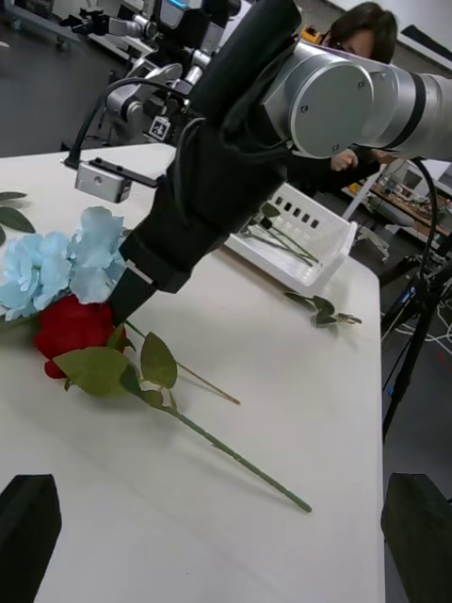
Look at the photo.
Q: If you're looking at the stem seen at (184, 419) in the image and want to look at the red rose seen at (68, 323) next, which way do you shift your gaze, right or left?
a) left
b) right
A: a
Q: Sweeping your eyes left to right across the picture, which one do you see second, the green leaf seen at (157, 363) or the red rose seen at (68, 323)?
a) the green leaf
b) the red rose
A: a
Q: If someone viewed this photo upside down, would the red rose seen at (68, 323) look higher than the stem seen at (184, 419) to them?
a) yes
b) no
A: b
